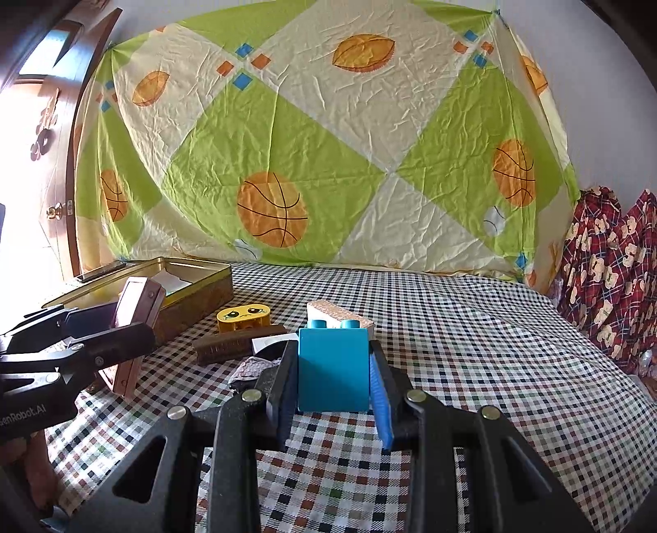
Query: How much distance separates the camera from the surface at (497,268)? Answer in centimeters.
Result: The camera is 48.4cm from the surface at (497,268).
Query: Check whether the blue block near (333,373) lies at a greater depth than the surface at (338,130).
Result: No.
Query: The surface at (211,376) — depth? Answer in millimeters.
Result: 202mm, roughly.
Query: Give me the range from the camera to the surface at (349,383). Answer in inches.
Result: 4.0in or so.
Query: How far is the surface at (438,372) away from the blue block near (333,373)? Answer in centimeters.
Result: Looks like 16.6cm.
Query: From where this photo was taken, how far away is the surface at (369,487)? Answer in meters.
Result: Roughly 0.112m.
